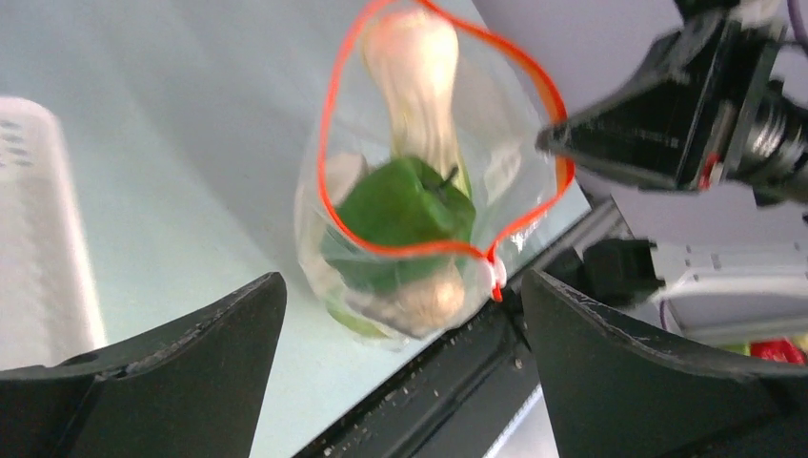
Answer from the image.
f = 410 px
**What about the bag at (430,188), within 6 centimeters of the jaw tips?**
No.

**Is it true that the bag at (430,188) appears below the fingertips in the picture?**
No.

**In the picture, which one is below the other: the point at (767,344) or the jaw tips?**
The point at (767,344).

